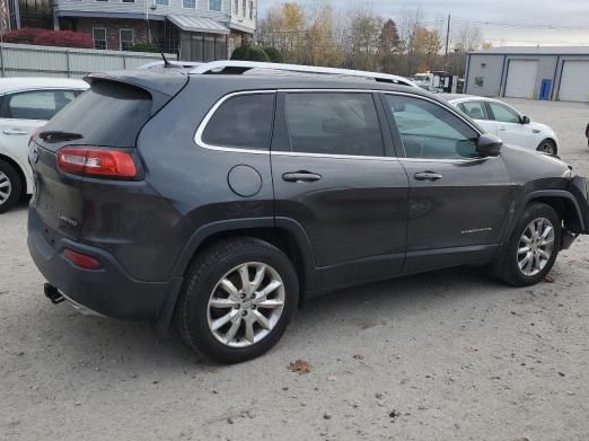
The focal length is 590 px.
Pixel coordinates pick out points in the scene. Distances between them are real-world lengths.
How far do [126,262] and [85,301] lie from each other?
356 millimetres

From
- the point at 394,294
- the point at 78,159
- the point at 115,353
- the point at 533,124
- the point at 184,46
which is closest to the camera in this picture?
the point at 78,159

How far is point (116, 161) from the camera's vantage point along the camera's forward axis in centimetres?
319

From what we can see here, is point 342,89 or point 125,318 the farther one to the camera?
point 342,89

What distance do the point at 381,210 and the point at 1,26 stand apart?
89.4 ft

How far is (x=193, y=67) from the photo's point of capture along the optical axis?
159 inches

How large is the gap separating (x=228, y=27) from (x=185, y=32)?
13.2 ft

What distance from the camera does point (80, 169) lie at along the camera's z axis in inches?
128

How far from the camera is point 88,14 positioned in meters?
40.9

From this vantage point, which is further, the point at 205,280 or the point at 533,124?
the point at 533,124

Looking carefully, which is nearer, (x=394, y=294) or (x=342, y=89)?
(x=342, y=89)

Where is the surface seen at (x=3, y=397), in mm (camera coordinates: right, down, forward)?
(-1626, 992, 3305)

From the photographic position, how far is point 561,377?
3.69m

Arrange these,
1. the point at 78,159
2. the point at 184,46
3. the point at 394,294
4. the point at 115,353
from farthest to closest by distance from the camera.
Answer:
1. the point at 184,46
2. the point at 394,294
3. the point at 115,353
4. the point at 78,159

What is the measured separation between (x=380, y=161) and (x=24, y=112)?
5.32 meters

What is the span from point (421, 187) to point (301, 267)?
1112 millimetres

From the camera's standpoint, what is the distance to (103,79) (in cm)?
377

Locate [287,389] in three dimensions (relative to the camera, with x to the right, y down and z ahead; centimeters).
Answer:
(-4, 100, 348)

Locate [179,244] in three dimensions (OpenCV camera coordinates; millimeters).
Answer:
(-648, 134, 3332)

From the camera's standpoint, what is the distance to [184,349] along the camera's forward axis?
395 cm

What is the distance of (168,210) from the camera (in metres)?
3.27

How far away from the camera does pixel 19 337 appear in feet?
13.2

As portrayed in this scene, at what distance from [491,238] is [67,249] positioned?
330cm
